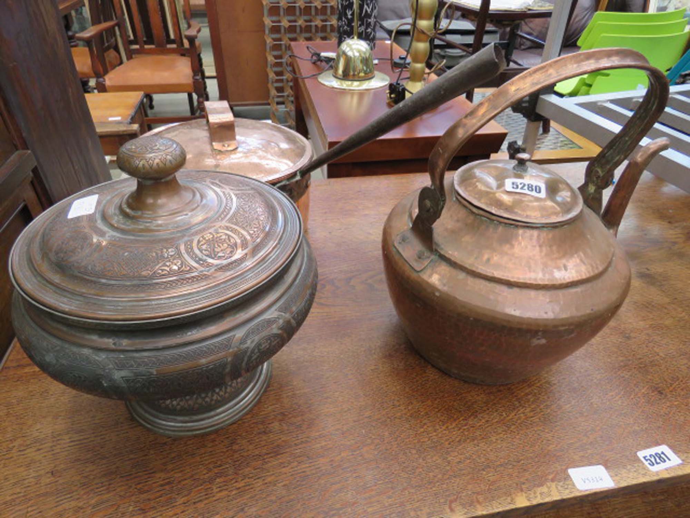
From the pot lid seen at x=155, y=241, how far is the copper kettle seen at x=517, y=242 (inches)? 13.0 inches or so.
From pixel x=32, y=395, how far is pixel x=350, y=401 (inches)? 14.2 inches or so.
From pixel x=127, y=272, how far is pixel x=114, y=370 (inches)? 3.2 inches or so.
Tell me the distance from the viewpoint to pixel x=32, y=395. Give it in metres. The depth is 0.644 metres.
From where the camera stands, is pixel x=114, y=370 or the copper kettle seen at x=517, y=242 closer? The nearer one is pixel x=114, y=370.
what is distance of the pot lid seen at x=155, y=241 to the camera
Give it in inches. Its depth is about 19.0 inches.
